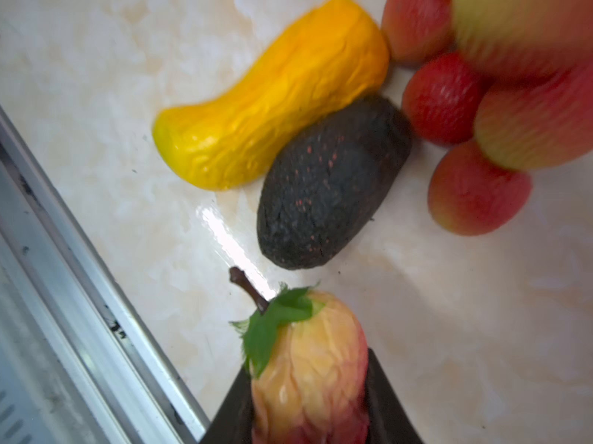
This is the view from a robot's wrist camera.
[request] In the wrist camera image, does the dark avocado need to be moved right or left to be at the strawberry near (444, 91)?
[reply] Right
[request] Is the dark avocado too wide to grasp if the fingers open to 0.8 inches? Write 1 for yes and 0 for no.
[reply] 1
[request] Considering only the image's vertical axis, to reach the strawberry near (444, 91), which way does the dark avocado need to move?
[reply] Up
